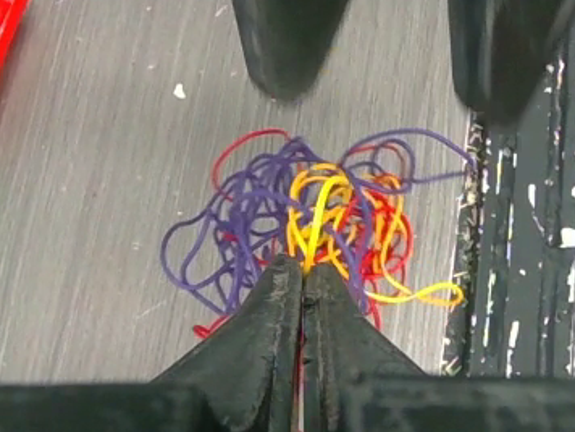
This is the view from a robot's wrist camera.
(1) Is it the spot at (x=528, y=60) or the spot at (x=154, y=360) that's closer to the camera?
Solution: The spot at (x=528, y=60).
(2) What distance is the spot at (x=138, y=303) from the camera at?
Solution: 43.3 cm.
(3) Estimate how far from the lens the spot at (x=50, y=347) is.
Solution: 43.0 cm.
